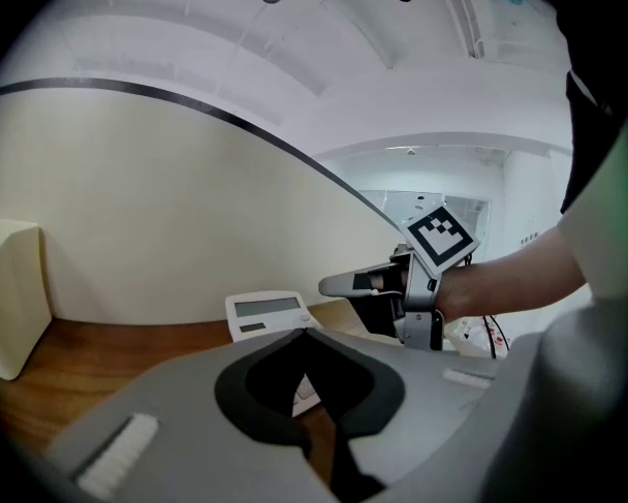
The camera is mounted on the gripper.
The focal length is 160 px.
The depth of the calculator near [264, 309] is 187 millimetres.
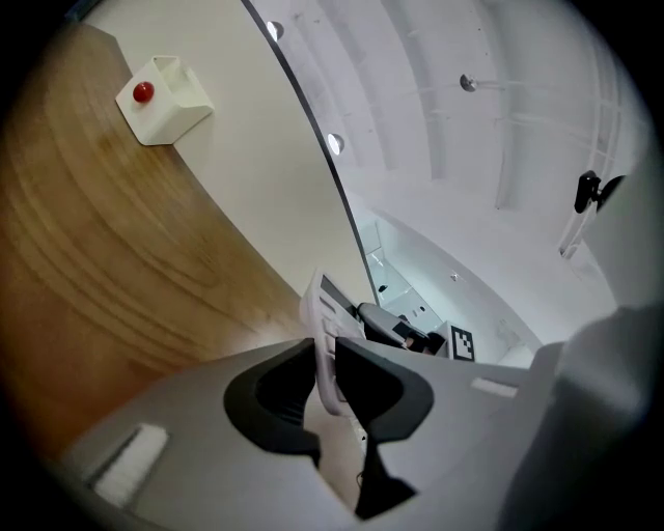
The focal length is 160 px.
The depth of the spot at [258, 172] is 273 millimetres.
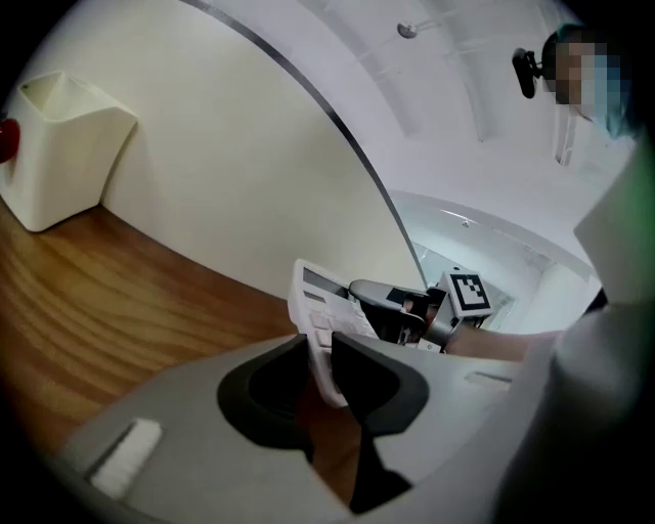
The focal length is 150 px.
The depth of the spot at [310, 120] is 149 millimetres.
